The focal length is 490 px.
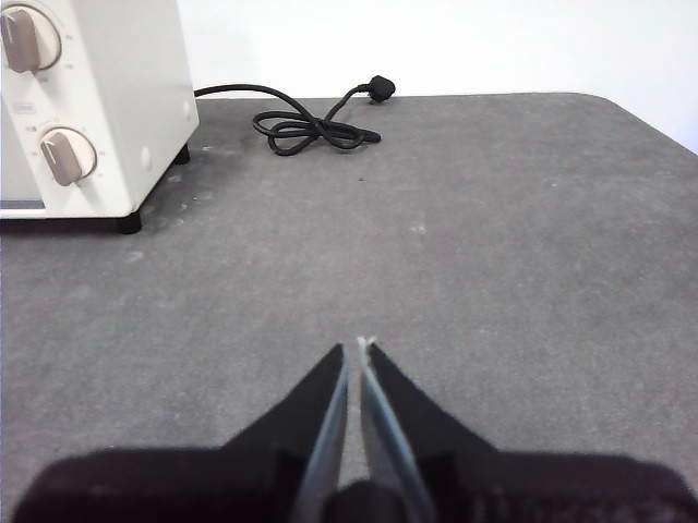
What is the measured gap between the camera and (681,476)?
0.749 feet

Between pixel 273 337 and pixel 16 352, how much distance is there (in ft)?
0.493

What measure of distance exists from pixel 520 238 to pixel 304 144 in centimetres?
26.9

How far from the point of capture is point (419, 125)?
0.626 metres

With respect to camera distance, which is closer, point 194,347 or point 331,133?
point 194,347

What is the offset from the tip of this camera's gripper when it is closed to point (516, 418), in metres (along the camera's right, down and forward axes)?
(0.082, 0.057, 0.121)

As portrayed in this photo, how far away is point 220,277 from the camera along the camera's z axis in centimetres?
35.5

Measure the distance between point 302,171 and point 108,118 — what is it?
0.680ft

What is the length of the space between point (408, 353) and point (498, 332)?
0.061 meters

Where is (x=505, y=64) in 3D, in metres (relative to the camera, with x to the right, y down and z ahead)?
(0.213, -0.283, 0.714)

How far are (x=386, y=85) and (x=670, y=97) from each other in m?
0.438

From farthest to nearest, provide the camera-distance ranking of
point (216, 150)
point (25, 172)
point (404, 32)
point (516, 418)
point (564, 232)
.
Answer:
point (404, 32) → point (216, 150) → point (564, 232) → point (25, 172) → point (516, 418)

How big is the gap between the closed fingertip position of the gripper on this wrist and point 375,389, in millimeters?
34

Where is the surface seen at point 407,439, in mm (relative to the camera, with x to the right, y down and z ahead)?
(8, 30, 81)

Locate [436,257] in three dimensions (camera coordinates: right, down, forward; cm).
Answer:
(6.0, -0.2, 37.6)

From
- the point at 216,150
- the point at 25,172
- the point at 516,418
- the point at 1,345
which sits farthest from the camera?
the point at 216,150

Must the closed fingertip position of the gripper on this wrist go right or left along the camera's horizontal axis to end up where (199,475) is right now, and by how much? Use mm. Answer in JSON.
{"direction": "left", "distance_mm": 17}

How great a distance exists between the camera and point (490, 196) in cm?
46.1

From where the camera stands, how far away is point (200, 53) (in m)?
0.679

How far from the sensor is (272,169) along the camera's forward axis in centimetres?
51.3

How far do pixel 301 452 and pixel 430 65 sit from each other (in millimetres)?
715

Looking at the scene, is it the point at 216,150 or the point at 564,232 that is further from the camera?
the point at 216,150

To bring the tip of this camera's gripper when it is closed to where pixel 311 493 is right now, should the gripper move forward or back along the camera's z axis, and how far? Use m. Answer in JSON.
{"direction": "back", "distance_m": 0.057}

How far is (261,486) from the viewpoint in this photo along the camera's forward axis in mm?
52

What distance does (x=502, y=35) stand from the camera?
2.259 ft

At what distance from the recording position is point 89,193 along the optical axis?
13.98 inches

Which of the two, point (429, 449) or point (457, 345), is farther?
point (457, 345)
